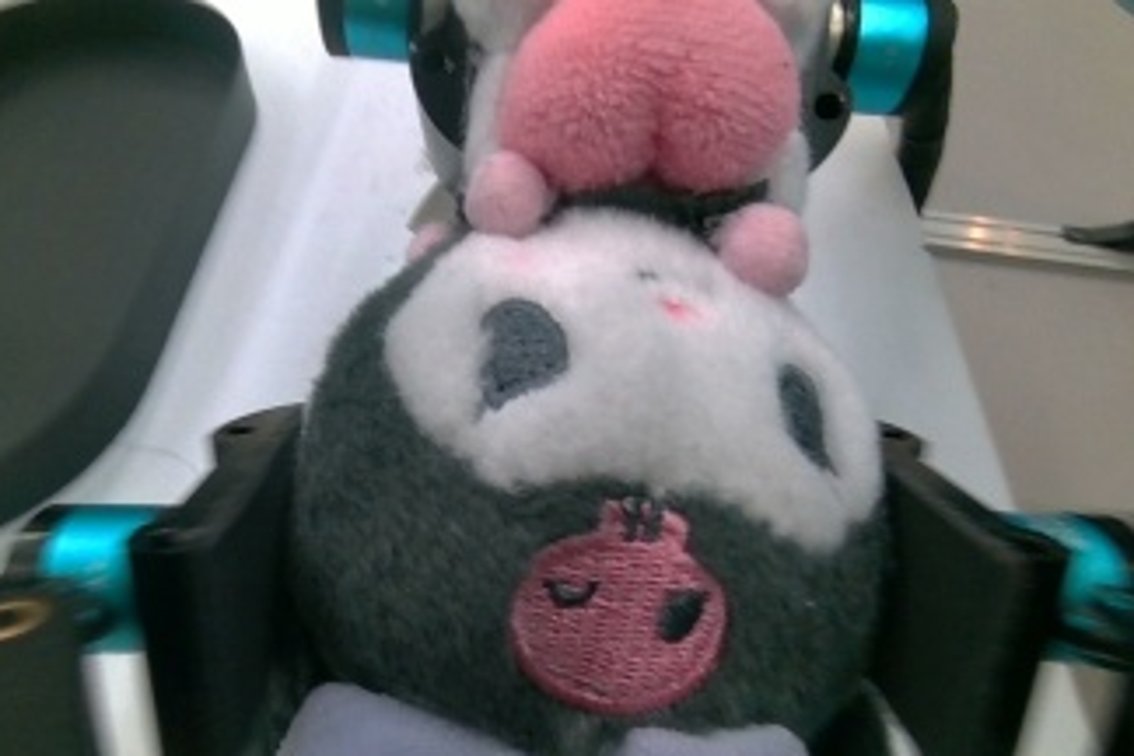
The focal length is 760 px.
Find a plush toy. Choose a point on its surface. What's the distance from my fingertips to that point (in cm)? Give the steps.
Where the fingertips would meet: at (544, 469), depth ≈ 11.4 cm
Plush toy: at (589, 551), depth ≈ 5.8 cm
Forward = object depth − fingertip depth = 5.8 − 11.4 = -5.6 cm
Right of the fingertips ≈ -0.1 cm
Down from the fingertips ≈ 0.3 cm
Total distance = √(forward² + right² + down²) = √((-5.6)² + (-0.1)² + 0.3²) = 5.6 cm
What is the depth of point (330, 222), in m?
0.324
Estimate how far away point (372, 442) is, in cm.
6.2
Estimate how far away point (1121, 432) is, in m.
1.008
